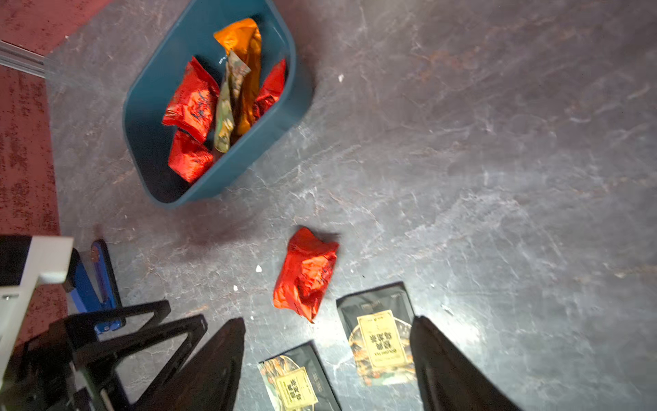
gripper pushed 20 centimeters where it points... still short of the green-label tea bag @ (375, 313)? no
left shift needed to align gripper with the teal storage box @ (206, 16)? yes
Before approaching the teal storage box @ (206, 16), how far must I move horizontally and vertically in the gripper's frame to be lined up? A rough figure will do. In the gripper frame, pointing the fingers straight at the teal storage box @ (206, 16) calls for a shift of 14 centimeters left and 15 centimeters up.
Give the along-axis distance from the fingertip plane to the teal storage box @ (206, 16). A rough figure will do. 26 centimeters more.
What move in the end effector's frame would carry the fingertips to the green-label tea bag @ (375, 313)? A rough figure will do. It's 5 centimeters right, 12 centimeters down and 11 centimeters forward in the gripper's frame.
